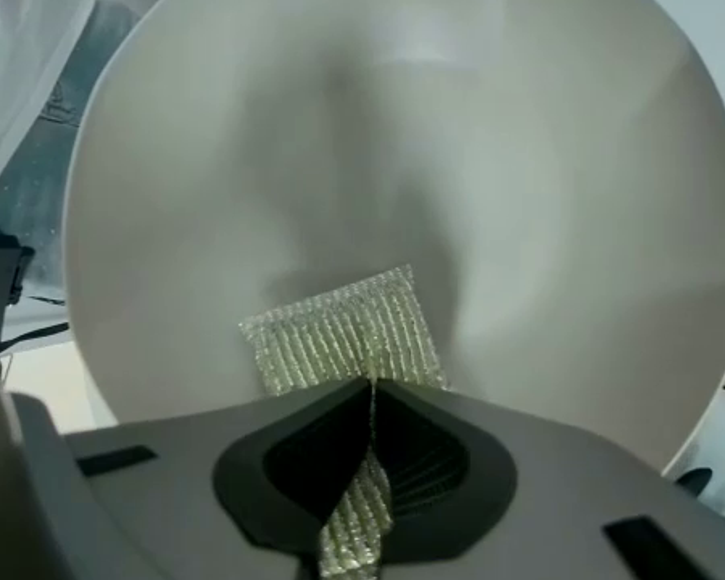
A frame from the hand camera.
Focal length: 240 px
(1) Which of the spot at pixel x=398, y=398 or the spot at pixel x=231, y=202 is the shorter distance from the camera?
Solution: spot at pixel x=398, y=398
(2) Along the viewing direction, how far away is the spot at pixel x=437, y=136 in cm? Number only.
Solution: 11.9
(3) Please tell me the depth of the spot at pixel x=482, y=265 as seen from the camera. Use cm. Number only.
Solution: 12.9
(4) If I drew a straight line from the spot at pixel x=239, y=198 to the spot at pixel x=398, y=398, how long would it be in cm? Number only.
Solution: 12.5
(5) Are the camera and the spot at pixel x=239, y=198 separated by more than 9 cm?
Solution: yes
(6) Say the depth of the spot at pixel x=269, y=49. Use cm. Number only.
Solution: 10.4
(7) Would the spot at pixel x=205, y=182 be more than 8 cm from the camera in this shot?
Solution: yes
